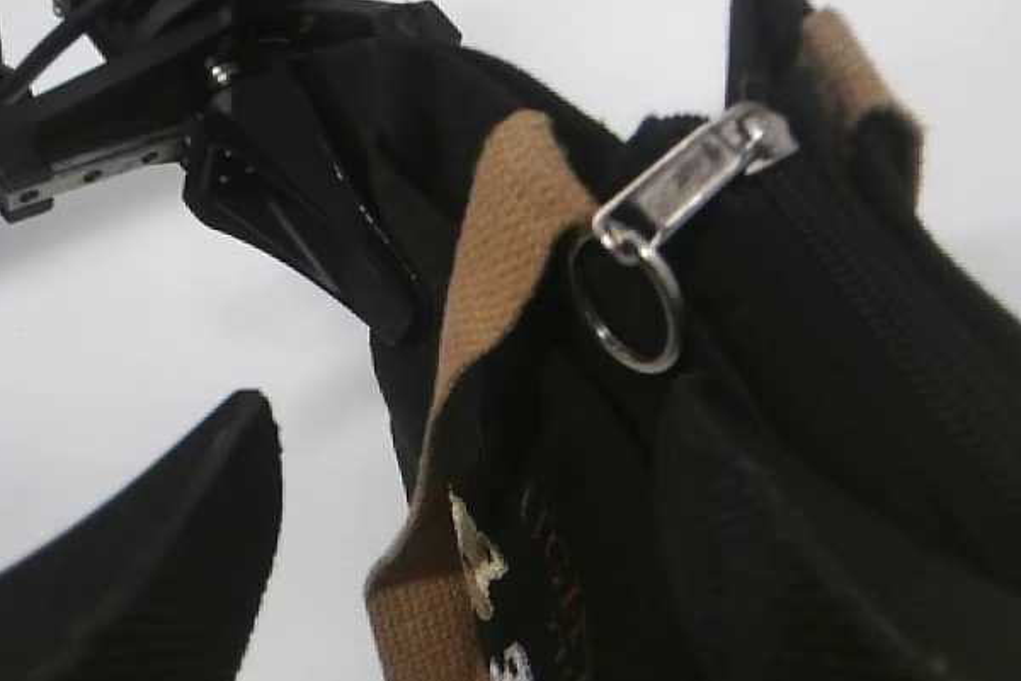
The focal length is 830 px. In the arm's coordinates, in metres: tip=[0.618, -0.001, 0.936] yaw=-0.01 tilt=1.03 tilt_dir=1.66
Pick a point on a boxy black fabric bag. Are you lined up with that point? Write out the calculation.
Boxy black fabric bag: at (579, 584)
Spot straight below the gripper: (518, 580)
Error right in the image: about 0.013 m
Error up in the image: about -0.005 m
Image right, in the arm's axes = (cos(yaw), sin(yaw)) = (cos(-0.01), sin(-0.01)) = (1.000, -0.010)
Image up, in the arm's axes = (-sin(yaw), cos(yaw)) = (0.010, 1.000)
Move = error right * image right + error up * image up = 0.013 * (1.000, -0.010) + (-0.005) * (0.010, 1.000) = (0.013, -0.005) m
Goal = tip + move = (0.618, -0.001) + (0.013, -0.005) = (0.631, -0.006) m
Distance to move = sqrt(0.013^2 + (-0.005)^2) = 0.014 m
Lined up (within 0.02 m)? 0.014 < 0.02, so yes
